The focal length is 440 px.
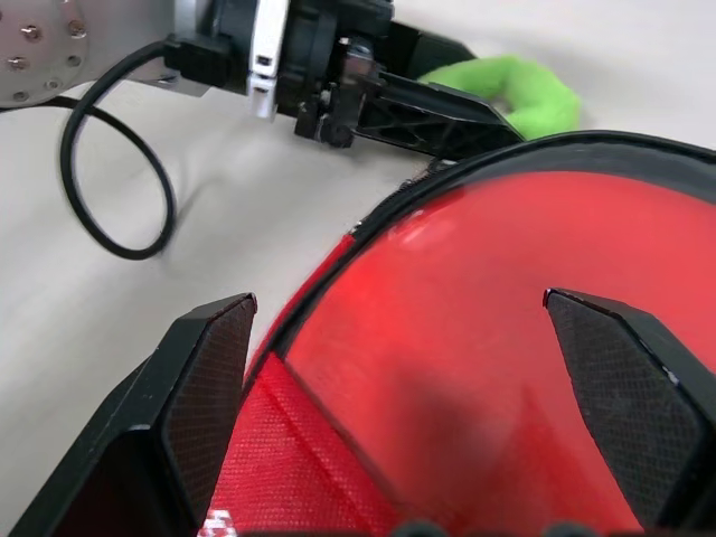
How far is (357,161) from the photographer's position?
0.229 meters

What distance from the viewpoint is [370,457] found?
0.134 meters

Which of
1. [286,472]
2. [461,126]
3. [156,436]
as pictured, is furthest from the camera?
[461,126]

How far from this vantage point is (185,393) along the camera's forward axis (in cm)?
6.6

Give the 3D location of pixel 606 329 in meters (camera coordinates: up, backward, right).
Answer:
(-0.011, -0.081, 0.047)

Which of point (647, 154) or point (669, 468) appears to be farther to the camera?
point (647, 154)

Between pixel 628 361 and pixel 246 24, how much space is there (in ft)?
0.541

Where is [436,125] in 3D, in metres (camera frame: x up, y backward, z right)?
(0.061, -0.188, 0.036)

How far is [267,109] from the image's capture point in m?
0.181

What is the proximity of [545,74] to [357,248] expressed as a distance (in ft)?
0.392

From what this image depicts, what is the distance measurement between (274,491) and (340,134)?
14.5cm

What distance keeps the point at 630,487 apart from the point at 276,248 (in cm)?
16.6

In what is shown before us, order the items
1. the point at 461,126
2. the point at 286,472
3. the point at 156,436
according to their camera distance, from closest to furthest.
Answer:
the point at 156,436, the point at 286,472, the point at 461,126

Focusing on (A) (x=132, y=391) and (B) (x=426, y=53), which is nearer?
(A) (x=132, y=391)

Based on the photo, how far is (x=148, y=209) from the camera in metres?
0.247

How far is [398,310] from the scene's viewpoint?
161 millimetres

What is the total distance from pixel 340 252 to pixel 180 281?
0.276 feet

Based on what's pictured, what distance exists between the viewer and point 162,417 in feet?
0.198

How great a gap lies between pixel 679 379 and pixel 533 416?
0.069m

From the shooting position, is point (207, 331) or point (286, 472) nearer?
point (207, 331)

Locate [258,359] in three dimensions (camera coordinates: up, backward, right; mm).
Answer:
(-34, -164, -35)

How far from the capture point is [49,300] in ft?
0.737

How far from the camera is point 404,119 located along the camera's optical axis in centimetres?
18.8
